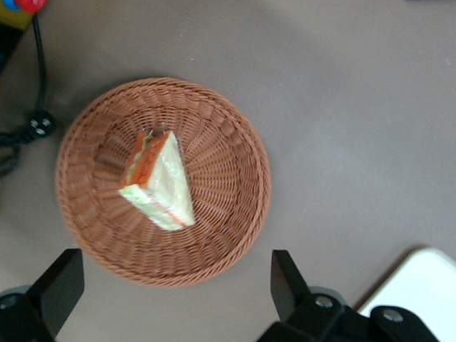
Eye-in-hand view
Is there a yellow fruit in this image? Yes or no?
No
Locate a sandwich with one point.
(159, 180)
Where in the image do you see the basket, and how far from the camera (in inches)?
(231, 222), 18.8 inches
